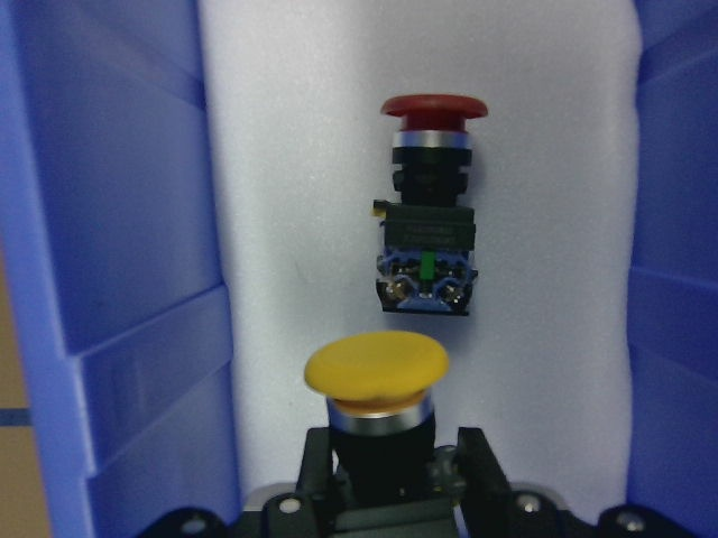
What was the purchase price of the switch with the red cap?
The purchase price of that switch cannot be determined from the photo.
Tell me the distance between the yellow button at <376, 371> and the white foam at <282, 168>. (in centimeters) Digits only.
10.7
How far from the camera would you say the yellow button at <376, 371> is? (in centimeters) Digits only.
14.4
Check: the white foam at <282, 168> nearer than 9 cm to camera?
no
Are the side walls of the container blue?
Yes, the side walls of the container are blue.
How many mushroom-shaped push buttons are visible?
Two push buttons.
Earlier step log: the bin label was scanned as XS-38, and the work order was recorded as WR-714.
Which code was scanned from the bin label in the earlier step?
XS-38
